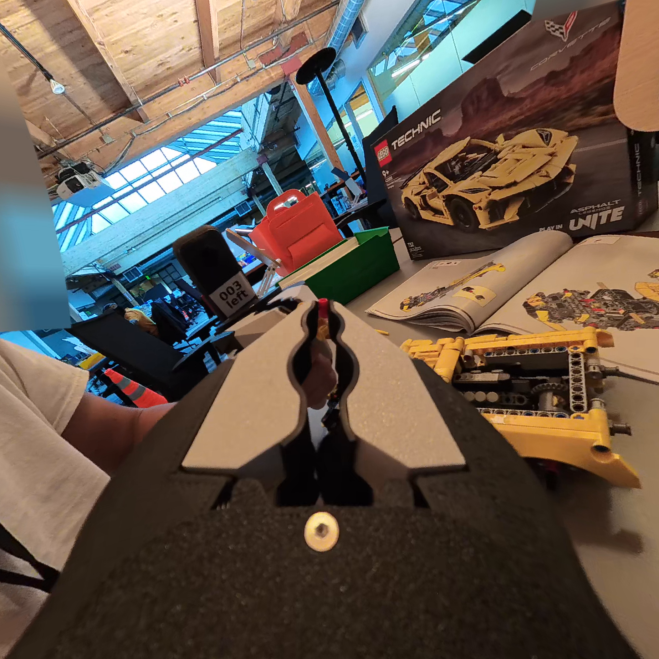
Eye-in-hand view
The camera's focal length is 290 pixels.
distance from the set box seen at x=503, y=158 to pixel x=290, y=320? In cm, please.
47.6 centimeters
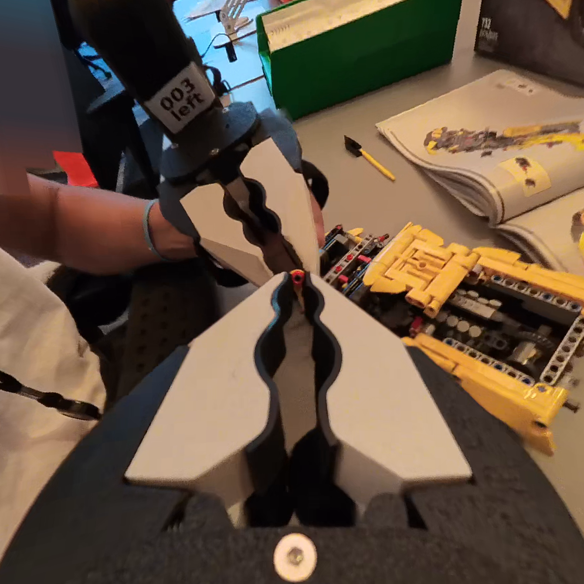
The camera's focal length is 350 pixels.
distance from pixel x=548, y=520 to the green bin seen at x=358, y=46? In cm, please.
61.0 centimeters
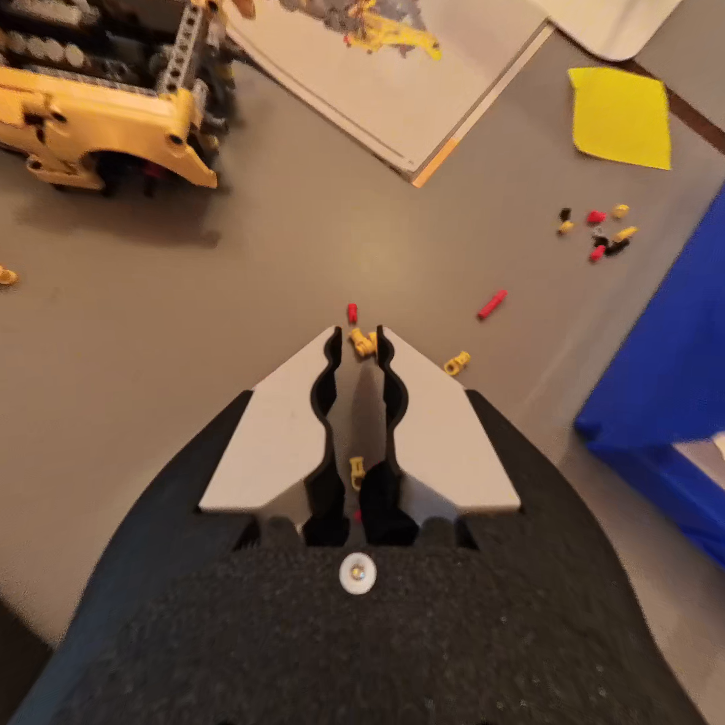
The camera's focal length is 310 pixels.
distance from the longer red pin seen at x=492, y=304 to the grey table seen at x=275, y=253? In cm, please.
13.3 centimeters
